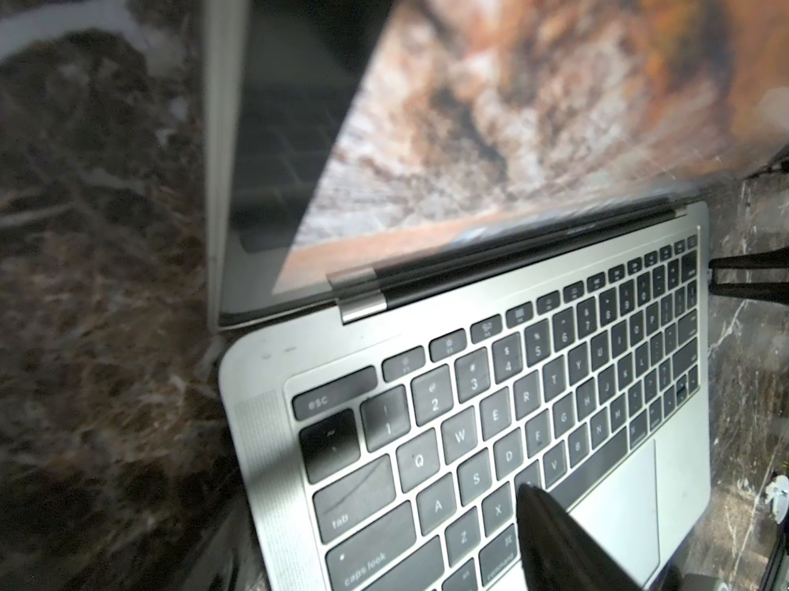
How far should you strafe to line up with the keyboard at (x=515, y=412)? In cm, please.
right 5.4
